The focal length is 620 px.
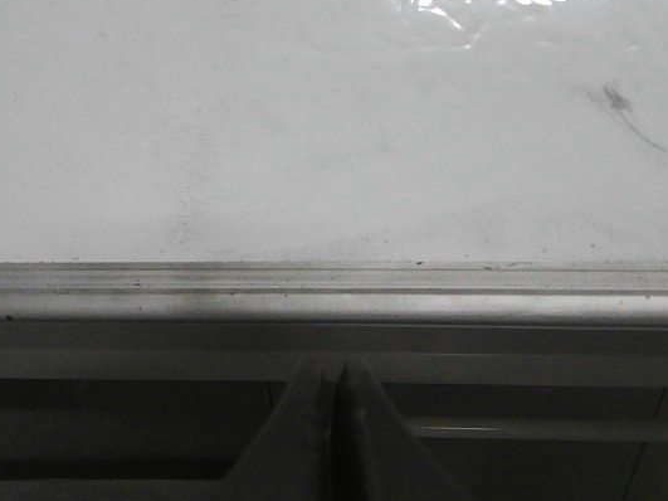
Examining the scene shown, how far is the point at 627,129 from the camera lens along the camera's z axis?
20.2cm

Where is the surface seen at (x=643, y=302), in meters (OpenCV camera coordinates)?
(0.097, 0.016, 0.197)

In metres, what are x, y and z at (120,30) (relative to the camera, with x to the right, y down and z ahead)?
(-0.076, -0.078, 0.219)

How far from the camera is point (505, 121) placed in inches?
8.10

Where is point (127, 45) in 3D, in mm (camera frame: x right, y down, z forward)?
(-73, -72, 218)

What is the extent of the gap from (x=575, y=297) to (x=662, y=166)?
0.051 meters

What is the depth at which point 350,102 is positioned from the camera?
0.210 meters

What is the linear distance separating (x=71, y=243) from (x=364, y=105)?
11.1cm

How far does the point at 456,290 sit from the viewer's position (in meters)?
0.202

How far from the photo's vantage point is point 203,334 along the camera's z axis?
0.202 m

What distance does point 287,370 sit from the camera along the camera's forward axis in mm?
201

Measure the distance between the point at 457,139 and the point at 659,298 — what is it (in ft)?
0.265

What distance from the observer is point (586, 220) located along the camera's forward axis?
0.201 meters

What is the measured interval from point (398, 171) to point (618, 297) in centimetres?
8.0

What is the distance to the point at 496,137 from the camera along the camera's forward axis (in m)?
0.206

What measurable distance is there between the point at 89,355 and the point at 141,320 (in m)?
0.021

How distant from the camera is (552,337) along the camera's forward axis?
0.196 m

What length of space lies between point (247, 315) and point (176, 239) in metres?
0.036
